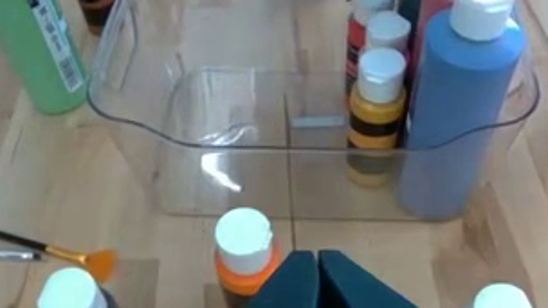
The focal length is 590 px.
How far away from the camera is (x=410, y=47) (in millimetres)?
378

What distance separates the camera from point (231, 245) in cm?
27.3

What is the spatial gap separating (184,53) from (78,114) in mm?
106

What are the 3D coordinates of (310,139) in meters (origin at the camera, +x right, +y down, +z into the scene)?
(0.028, -0.011, 0.441)

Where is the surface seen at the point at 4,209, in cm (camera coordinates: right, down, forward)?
(-19.3, 4.0, 41.5)

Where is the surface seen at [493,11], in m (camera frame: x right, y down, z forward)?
(0.101, -0.066, 0.272)

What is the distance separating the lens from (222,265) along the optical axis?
0.286 m

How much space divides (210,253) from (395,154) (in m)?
0.141

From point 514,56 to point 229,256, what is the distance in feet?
0.553

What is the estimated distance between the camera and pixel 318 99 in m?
0.468

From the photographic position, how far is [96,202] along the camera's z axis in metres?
0.416

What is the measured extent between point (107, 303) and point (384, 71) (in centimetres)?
19.7

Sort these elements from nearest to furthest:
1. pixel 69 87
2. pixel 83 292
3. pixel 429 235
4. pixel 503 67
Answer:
pixel 83 292, pixel 503 67, pixel 429 235, pixel 69 87

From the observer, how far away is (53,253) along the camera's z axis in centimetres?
38.9

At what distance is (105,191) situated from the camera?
42.2 cm

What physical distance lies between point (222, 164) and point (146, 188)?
0.236 ft

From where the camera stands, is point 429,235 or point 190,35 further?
point 190,35

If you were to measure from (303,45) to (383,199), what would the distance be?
188mm

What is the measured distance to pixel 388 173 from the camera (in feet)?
1.134

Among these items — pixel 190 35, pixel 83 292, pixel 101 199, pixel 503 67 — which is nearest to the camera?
pixel 83 292

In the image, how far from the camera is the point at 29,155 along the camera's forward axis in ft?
1.465

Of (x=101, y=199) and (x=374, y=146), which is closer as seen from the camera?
(x=374, y=146)

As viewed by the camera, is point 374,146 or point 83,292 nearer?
point 83,292
